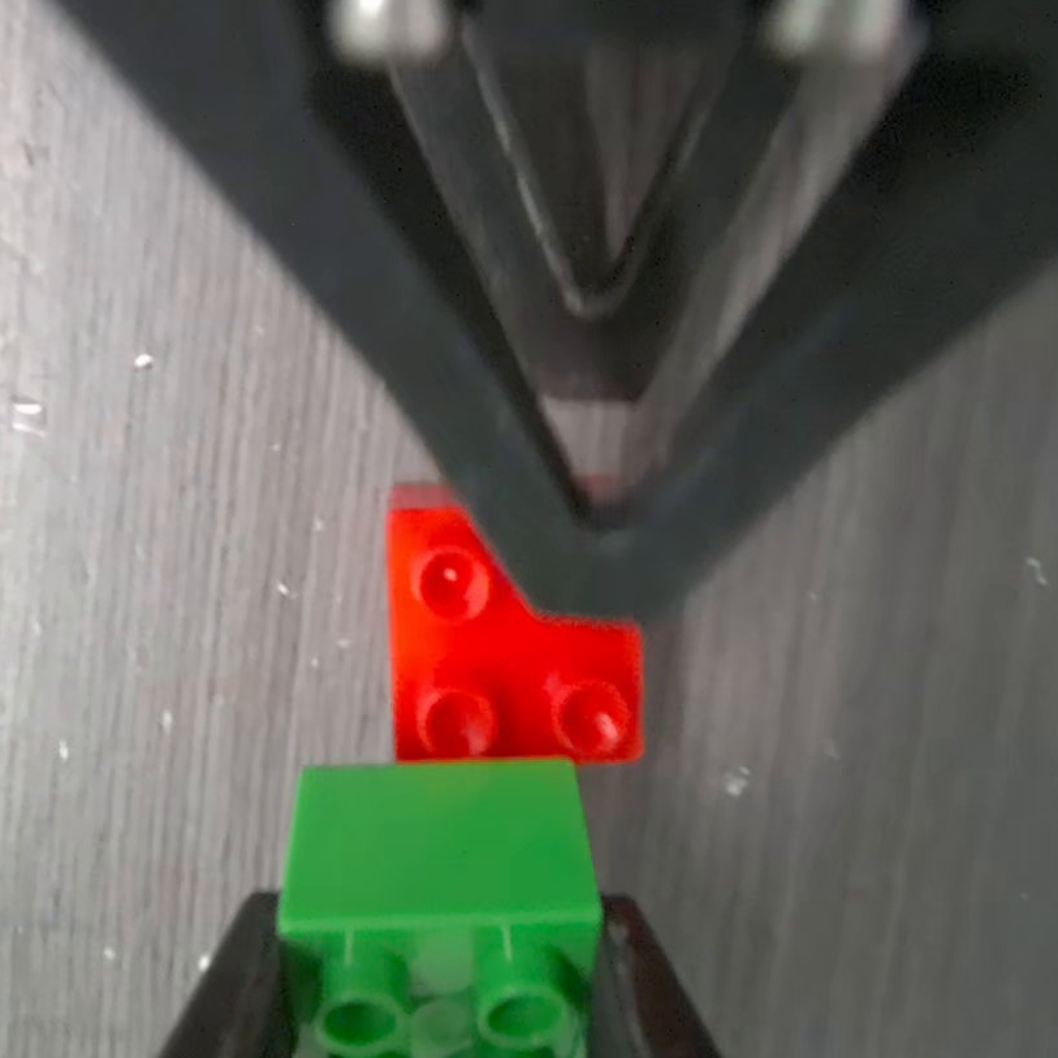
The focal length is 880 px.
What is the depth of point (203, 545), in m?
0.127
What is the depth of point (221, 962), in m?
0.083
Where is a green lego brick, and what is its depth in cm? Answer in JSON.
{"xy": [444, 912], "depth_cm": 8.5}
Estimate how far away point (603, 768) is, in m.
0.132
